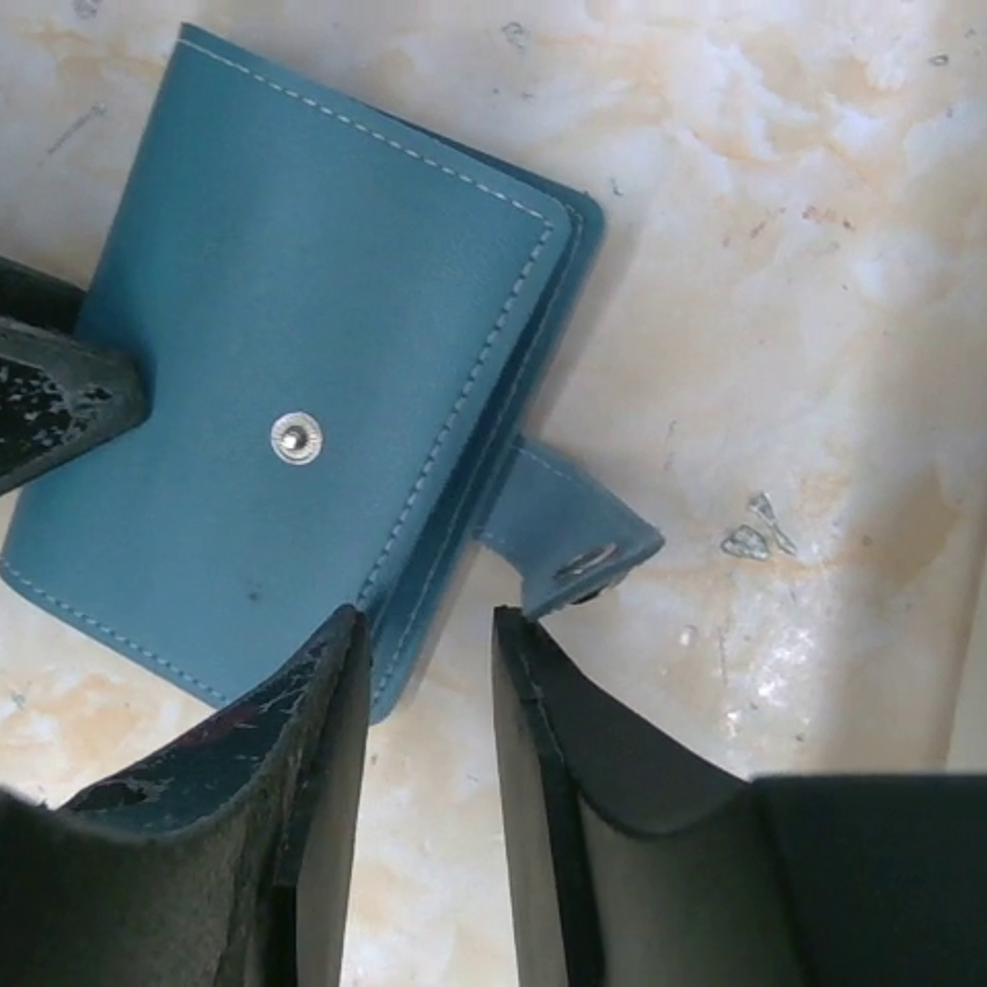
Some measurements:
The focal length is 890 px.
The along-axis distance from the fingertips to the card holder @ (344,266) works out to 4.0 cm.
With respect to the fingers, the card holder @ (344,266) is located on the left.
